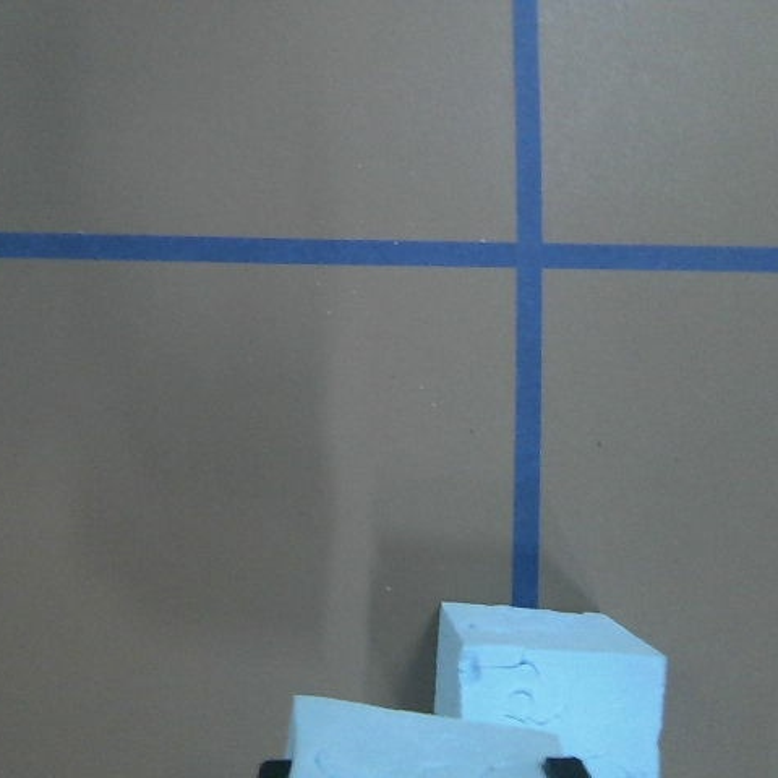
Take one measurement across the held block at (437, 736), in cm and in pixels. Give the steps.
Physical size ≈ 5.9 cm
Opposite edges: (289, 736), (555, 736)
Apparent size = 555 - 289 = 266 px
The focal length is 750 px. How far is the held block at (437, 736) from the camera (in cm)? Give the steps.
Depth = focal length × physical size / apparent size = 750 × 5.9 / 266 = 16.6 cm
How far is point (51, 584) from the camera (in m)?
0.28
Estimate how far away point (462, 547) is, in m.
0.28
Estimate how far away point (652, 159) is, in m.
0.29
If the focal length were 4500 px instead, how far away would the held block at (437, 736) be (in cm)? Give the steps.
Depth = focal length × physical size / apparent size = 4500 × 5.9 / 266 = 99.8 cm
